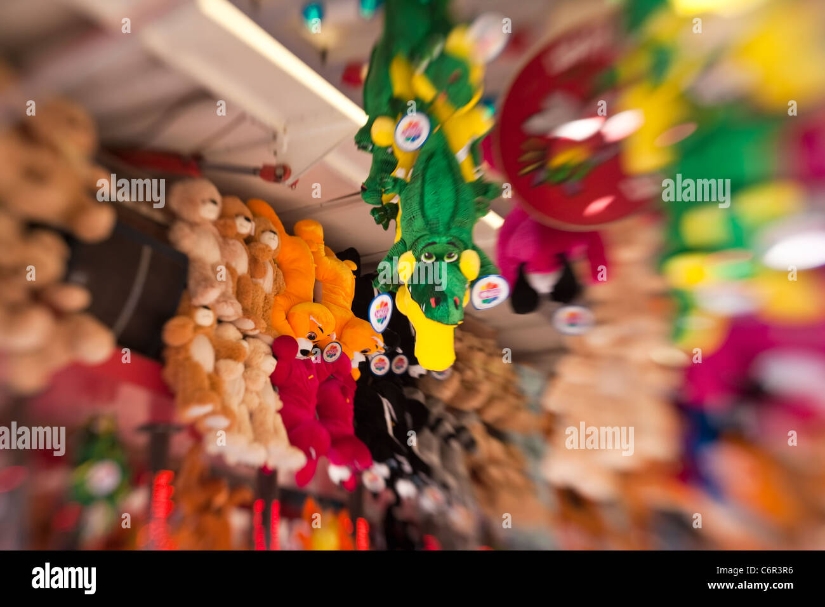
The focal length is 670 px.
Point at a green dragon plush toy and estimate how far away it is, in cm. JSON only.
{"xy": [433, 251], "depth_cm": 172.0}
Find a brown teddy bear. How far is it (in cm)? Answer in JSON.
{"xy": [201, 244], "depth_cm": 178.2}
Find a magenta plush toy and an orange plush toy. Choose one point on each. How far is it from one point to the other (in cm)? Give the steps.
Magenta plush toy: at (299, 403), depth ≈ 197.4 cm
Orange plush toy: at (339, 296), depth ≈ 208.7 cm
Gap across the image ≈ 33.3 cm
Depth gap = 208.7 − 197.4 = 11.3 cm
Straight-line distance = √(gap across the image² + depth gap²) = √(33.3² + 11.3²) = 35.2 cm
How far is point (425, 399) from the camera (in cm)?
188.6
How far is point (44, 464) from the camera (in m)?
1.530
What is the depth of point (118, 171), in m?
1.607
